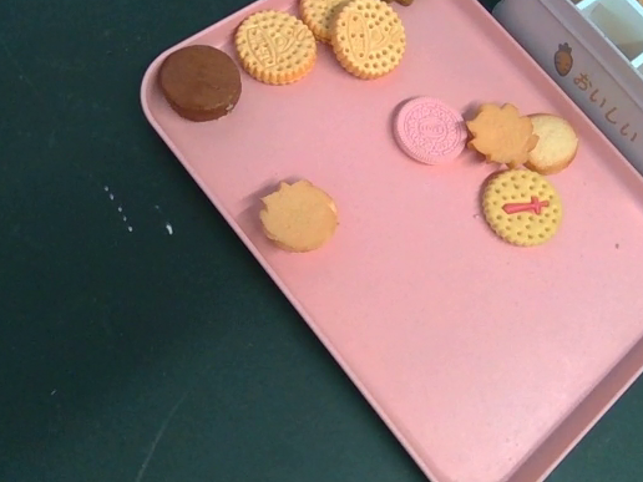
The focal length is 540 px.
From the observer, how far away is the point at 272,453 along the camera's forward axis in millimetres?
268

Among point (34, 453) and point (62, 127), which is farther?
point (62, 127)

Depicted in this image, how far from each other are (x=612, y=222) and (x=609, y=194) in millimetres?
18

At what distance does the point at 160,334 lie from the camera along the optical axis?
27.6 cm

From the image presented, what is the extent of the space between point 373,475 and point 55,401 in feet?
0.52

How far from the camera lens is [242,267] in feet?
0.96

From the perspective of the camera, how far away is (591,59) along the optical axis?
316 mm

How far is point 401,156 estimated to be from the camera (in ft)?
1.06

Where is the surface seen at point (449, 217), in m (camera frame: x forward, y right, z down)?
(0.316, 0.074, -0.014)

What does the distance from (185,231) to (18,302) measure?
0.293ft

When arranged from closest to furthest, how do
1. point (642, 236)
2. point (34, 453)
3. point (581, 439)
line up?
point (34, 453), point (581, 439), point (642, 236)

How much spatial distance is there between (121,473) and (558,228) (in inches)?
10.74

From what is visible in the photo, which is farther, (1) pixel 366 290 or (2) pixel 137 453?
(1) pixel 366 290

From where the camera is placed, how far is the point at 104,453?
0.26 m

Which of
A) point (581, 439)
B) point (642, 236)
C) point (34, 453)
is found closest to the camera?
point (34, 453)

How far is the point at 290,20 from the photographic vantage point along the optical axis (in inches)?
12.81

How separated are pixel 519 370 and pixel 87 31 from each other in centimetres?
31.6

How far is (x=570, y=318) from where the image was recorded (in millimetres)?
310

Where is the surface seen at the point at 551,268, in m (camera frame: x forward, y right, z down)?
(0.317, 0.134, 0.016)

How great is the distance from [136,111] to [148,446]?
0.594 ft

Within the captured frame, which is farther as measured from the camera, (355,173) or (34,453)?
(355,173)

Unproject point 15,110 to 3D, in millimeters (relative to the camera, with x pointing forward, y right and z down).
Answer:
(299, -170, -73)

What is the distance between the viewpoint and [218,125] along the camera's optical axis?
1.018 ft
